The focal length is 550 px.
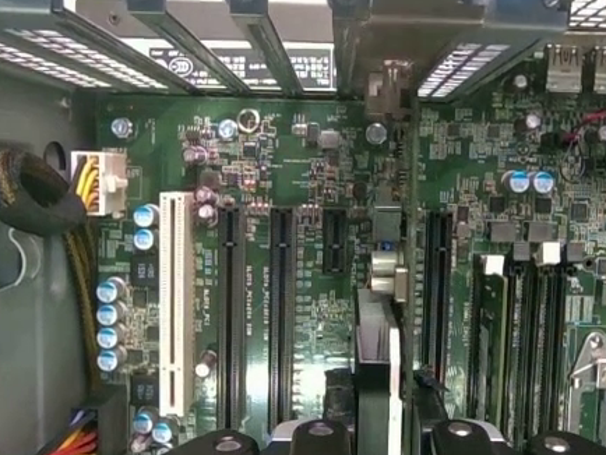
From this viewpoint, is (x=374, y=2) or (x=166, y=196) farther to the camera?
(x=166, y=196)

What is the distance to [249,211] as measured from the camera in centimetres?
22.3

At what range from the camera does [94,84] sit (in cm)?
20.5

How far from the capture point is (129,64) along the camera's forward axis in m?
0.168

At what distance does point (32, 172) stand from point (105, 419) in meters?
0.095

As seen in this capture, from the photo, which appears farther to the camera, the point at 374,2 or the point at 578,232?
the point at 578,232

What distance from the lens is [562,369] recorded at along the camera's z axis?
217 millimetres

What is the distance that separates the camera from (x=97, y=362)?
0.226 metres

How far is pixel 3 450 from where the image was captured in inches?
7.33

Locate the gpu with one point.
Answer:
(379, 409)

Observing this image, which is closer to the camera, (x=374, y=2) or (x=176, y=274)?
(x=374, y=2)

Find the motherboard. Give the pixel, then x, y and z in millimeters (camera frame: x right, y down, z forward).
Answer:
(578, 208), at (111, -8, 212)

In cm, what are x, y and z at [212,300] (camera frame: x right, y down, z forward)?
(-3.6, 2.9, 22.6)

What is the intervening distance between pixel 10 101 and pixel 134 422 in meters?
0.129

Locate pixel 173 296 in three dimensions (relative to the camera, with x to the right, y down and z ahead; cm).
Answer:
(-4.9, 2.7, 21.8)

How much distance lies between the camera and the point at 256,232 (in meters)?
0.223

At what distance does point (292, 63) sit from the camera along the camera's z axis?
0.530 ft

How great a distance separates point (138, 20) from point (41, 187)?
3.28 inches

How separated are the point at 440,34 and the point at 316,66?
0.185 ft
